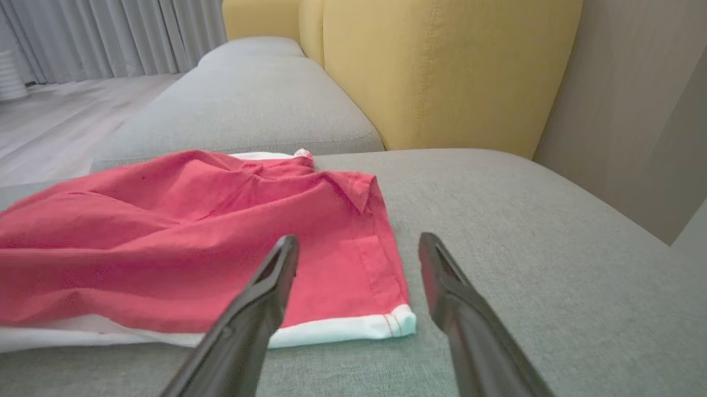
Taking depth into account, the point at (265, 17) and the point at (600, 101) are 256.0cm apart.
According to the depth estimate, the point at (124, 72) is 302.0cm from the camera.
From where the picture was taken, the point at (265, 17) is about 243.8cm away.
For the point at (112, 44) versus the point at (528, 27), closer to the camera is the point at (528, 27).
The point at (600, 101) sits 51.3cm from the camera.
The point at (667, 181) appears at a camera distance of 49.1cm.
